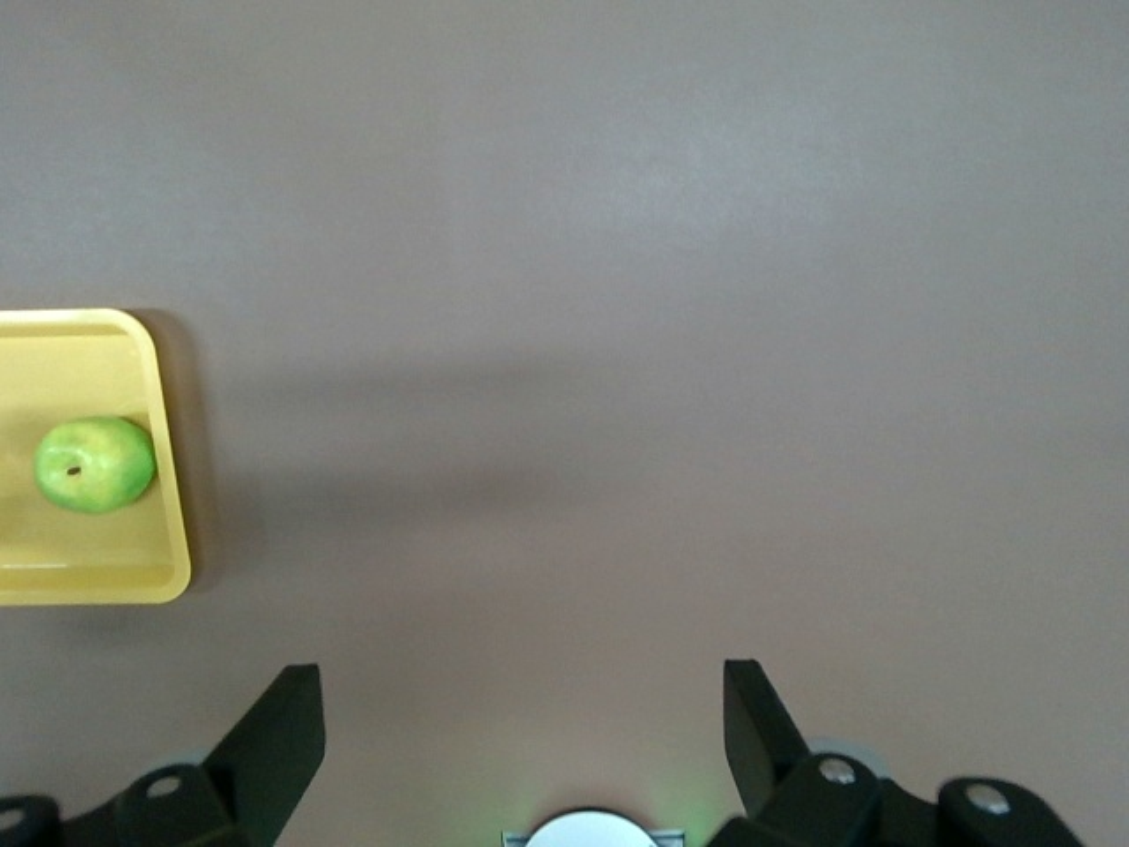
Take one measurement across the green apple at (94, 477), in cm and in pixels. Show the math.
Actual size ≈ 7.8 cm
Opposite edges: (94, 417), (94, 512)
Size in the image = 512 - 417 = 95 px
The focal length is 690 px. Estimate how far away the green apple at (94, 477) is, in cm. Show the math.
Distance = focal length * actual size / size in the image = 690 * 7.8 / 95 = 56.7 cm
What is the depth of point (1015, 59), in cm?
51.2
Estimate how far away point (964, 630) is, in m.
0.627
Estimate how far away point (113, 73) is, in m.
0.535
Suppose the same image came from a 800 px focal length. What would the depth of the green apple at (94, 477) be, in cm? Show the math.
Distance = focal length * actual size / size in the image = 800 * 7.8 / 95 = 65.7 cm
